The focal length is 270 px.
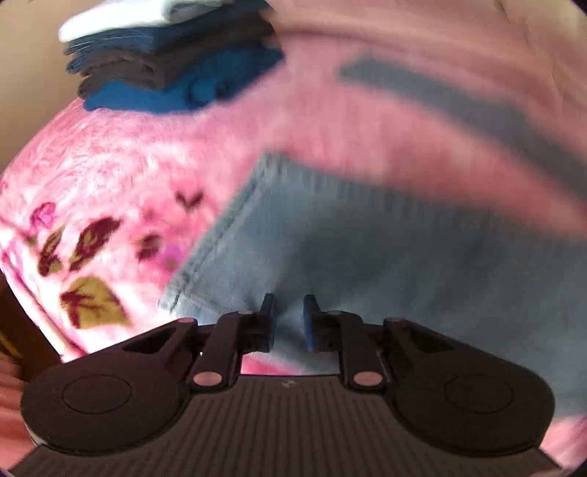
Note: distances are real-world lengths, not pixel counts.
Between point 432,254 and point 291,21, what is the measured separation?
56.3 cm

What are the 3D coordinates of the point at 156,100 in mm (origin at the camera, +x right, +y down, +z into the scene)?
(-174, -181, 300)

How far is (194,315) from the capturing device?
17.2cm

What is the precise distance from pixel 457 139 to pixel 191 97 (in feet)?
1.154

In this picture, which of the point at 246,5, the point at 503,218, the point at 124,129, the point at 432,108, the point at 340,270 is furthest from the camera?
the point at 432,108

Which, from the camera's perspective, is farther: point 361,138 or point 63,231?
point 361,138

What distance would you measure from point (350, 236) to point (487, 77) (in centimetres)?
56.8

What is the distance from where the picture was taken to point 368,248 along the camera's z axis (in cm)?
20.4

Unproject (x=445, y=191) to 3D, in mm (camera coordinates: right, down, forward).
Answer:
(163, -47, 246)

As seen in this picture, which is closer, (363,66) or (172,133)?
(172,133)

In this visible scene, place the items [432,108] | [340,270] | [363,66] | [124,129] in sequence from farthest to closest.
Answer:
[363,66], [432,108], [124,129], [340,270]

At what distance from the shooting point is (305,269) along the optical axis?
0.639 feet

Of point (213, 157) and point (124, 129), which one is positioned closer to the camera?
point (213, 157)

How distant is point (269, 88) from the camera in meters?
0.365

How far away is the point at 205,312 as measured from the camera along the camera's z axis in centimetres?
17.4

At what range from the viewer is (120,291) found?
178 millimetres

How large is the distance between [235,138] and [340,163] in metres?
0.118

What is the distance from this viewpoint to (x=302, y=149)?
276 mm

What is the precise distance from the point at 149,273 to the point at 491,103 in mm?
614

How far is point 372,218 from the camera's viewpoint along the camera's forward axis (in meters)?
0.221

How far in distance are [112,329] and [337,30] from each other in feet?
2.085

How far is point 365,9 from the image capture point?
1.345 feet

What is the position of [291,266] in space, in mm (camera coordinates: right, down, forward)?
(2, 21, 196)
